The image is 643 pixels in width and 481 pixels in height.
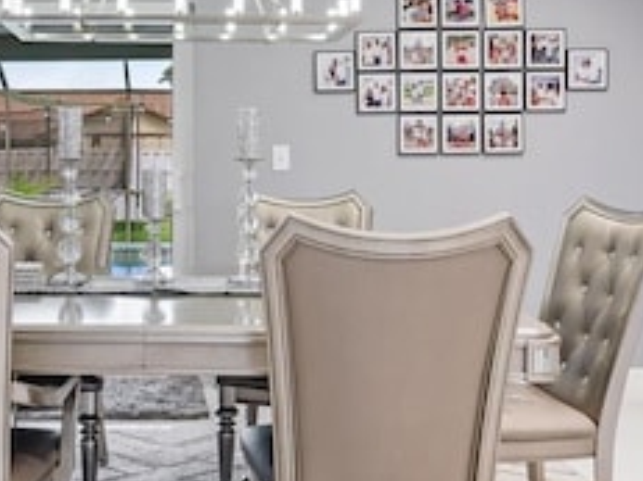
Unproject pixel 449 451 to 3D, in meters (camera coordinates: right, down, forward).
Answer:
(0.23, 0.40, 1.82)

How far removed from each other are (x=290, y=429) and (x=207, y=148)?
3.26m

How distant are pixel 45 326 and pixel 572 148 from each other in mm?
3758

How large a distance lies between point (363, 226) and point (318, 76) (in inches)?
68.5

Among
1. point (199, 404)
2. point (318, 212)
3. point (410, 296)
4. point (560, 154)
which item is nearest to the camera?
point (410, 296)

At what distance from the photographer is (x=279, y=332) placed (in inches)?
68.1

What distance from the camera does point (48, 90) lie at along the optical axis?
497 cm

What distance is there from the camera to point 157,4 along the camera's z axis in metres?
4.78

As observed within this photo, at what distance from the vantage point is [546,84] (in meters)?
5.07

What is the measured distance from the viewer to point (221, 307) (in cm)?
232

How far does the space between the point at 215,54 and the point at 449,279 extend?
339cm

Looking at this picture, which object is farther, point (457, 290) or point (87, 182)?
point (87, 182)

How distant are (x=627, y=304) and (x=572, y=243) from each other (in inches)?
16.1

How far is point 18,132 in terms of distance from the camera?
4917mm

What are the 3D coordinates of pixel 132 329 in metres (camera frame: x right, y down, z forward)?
(-0.41, 0.19, 1.97)

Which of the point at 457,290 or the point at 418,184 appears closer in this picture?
the point at 457,290

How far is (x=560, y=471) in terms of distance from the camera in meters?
3.60

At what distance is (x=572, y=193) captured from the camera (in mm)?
5127

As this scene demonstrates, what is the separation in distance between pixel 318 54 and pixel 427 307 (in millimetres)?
3356

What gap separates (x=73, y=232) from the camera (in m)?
2.43

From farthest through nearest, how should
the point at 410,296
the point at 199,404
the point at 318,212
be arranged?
the point at 199,404, the point at 318,212, the point at 410,296

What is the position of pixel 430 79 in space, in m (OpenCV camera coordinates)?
(0.55, -0.86, 4.99)
